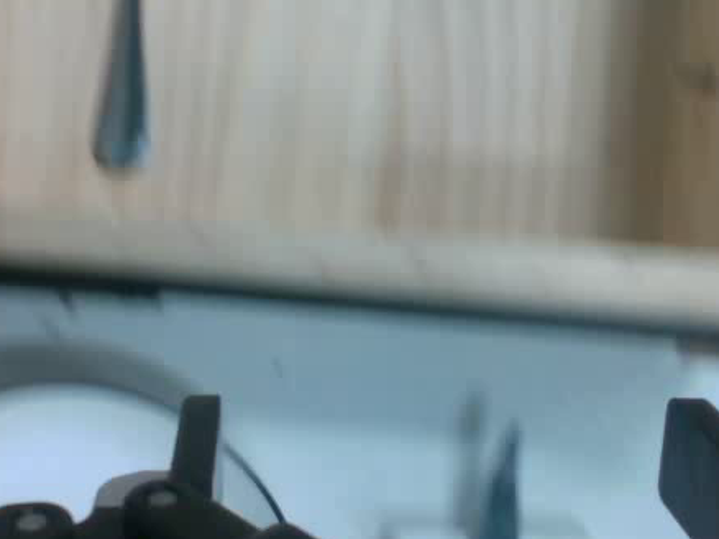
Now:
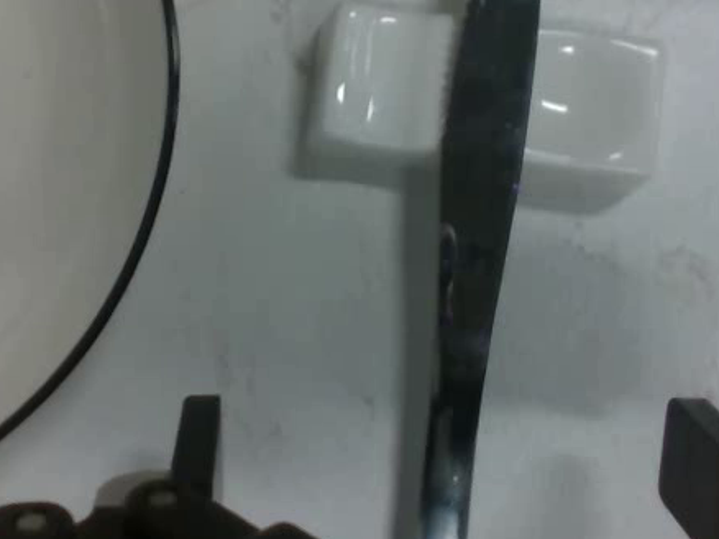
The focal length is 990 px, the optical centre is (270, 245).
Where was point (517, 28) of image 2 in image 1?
[508, 538]
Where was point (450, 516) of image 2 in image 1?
out of view
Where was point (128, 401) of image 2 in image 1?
out of view
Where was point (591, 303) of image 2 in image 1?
out of view
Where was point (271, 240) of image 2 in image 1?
out of view
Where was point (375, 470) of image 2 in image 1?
out of view
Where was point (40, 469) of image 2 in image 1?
out of view
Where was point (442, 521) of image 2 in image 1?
out of view
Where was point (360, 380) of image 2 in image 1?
out of view
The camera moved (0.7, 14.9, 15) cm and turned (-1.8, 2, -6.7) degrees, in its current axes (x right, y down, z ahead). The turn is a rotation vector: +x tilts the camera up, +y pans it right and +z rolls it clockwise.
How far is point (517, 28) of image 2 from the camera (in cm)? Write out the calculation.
Match in image 1: (508, 538)
Lens distortion: small
Without the rotation = (508, 538) rotated by (1.8, -2, 6.7) degrees = (437, 526)
Disparity in y = 526 - 28 = 498 px
Pixels from centre = 526 - 245 = 281 px
Depth = (focal length * move down - pixels from centre * move ahead) / disparity = (990 * 14.9 - 281 * 15) / 498 = (14751 - 4215) / 498 = 10536 / 498 = 21.2 cm
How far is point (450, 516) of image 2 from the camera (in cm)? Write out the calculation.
Match in image 1: out of view, so can't triangulate
Depth: about 21.2 cm
